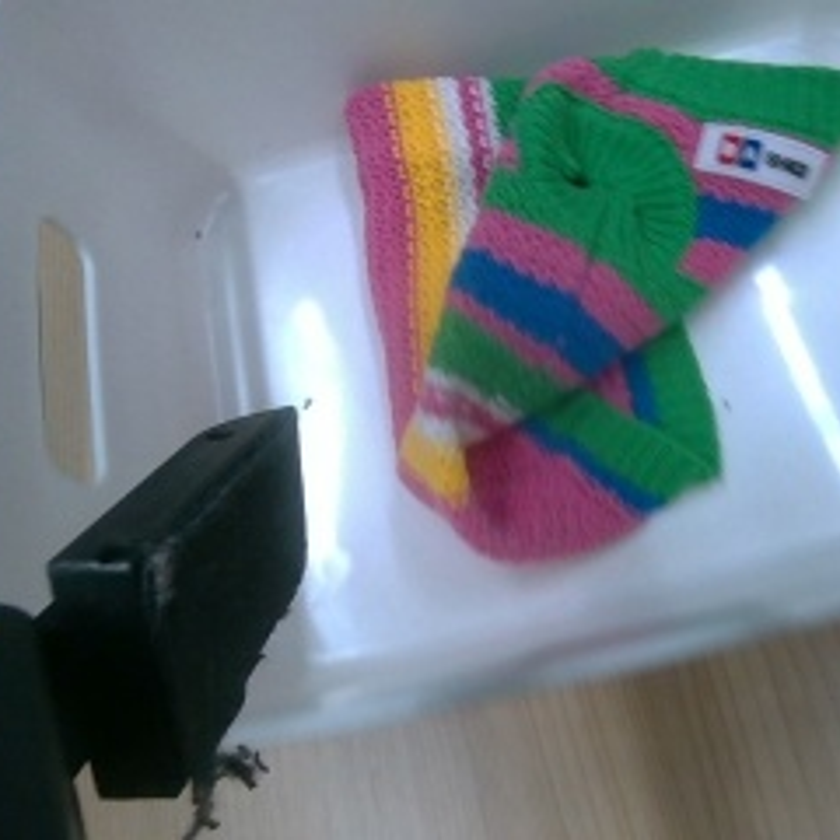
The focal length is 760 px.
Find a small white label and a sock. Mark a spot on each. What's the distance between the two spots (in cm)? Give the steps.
Small white label: at (754, 155), depth ≈ 23.0 cm
Sock: at (663, 152), depth ≈ 23.2 cm
Offset in the image plane ≈ 2.7 cm
Depth offset = 23.2 - 23.0 = 0.2 cm
Distance = √(offset in the image plane² + depth offset²) = √(2.7² + 0.2²) = 2.7 cm
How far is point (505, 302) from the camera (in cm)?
21.7
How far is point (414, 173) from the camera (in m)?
0.242
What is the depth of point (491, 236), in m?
0.219
